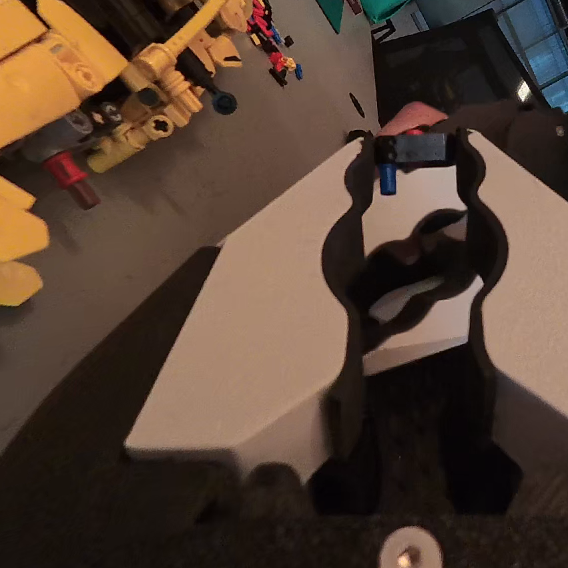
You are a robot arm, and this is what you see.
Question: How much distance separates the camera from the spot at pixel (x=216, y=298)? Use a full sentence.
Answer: The spot at pixel (x=216, y=298) appears at a camera distance of 91 mm.

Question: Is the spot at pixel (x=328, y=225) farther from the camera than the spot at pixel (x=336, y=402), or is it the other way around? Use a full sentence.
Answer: Of the spot at pixel (x=328, y=225) and the spot at pixel (x=336, y=402), the one with the larger depth is the spot at pixel (x=328, y=225).

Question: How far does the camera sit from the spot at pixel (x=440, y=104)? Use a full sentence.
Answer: Measured from the camera, the spot at pixel (x=440, y=104) is 1321 mm away.

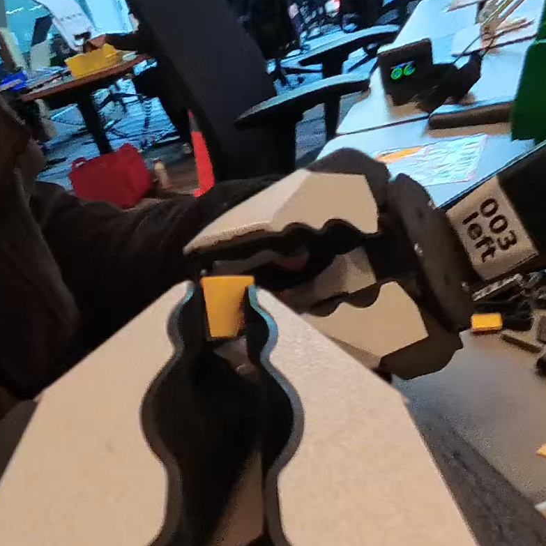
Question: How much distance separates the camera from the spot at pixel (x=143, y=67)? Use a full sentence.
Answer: The spot at pixel (x=143, y=67) appears at a camera distance of 3930 mm.

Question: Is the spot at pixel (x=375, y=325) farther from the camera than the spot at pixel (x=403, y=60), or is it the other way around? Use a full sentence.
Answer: Of the spot at pixel (x=375, y=325) and the spot at pixel (x=403, y=60), the one with the larger depth is the spot at pixel (x=403, y=60).

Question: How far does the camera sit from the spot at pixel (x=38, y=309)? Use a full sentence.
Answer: Measured from the camera, the spot at pixel (x=38, y=309) is 346 mm away.

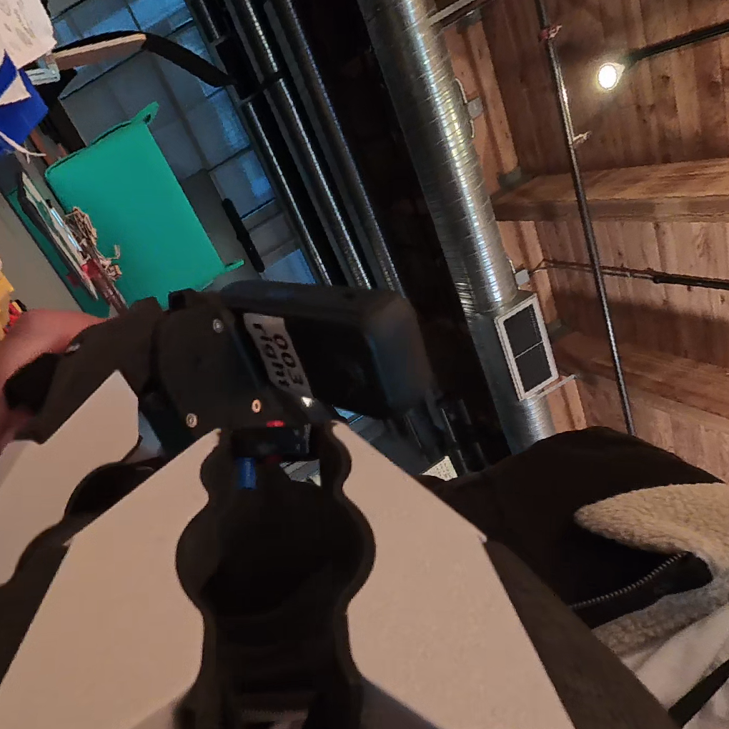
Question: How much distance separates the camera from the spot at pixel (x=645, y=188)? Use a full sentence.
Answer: The spot at pixel (x=645, y=188) appears at a camera distance of 3482 mm.

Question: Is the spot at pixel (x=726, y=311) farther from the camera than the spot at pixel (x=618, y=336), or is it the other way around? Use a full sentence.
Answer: Of the spot at pixel (x=726, y=311) and the spot at pixel (x=618, y=336), the one with the larger depth is the spot at pixel (x=618, y=336).

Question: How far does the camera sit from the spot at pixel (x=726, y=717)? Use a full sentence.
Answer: Measured from the camera, the spot at pixel (x=726, y=717) is 294 mm away.

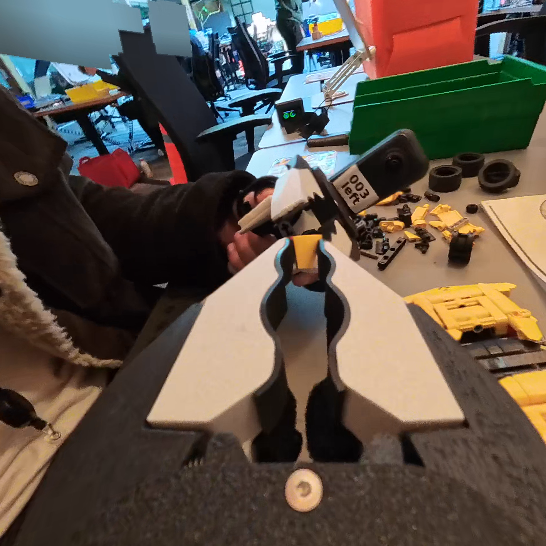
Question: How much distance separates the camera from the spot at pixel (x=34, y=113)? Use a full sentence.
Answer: The spot at pixel (x=34, y=113) appears at a camera distance of 3201 mm.

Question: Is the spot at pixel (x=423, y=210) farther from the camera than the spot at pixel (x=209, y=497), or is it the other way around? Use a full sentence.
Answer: Of the spot at pixel (x=423, y=210) and the spot at pixel (x=209, y=497), the one with the larger depth is the spot at pixel (x=423, y=210).

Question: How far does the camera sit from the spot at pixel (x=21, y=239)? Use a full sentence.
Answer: Measured from the camera, the spot at pixel (x=21, y=239) is 289 mm away.

